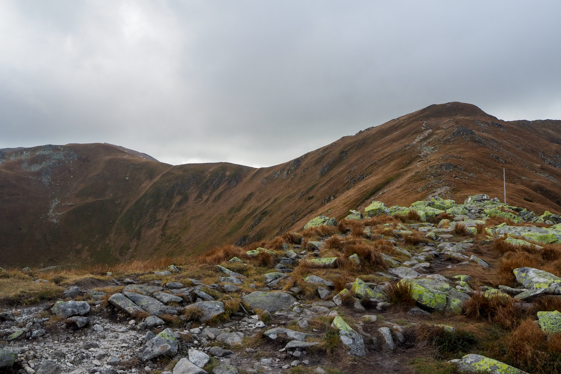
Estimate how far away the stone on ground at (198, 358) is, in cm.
473.0
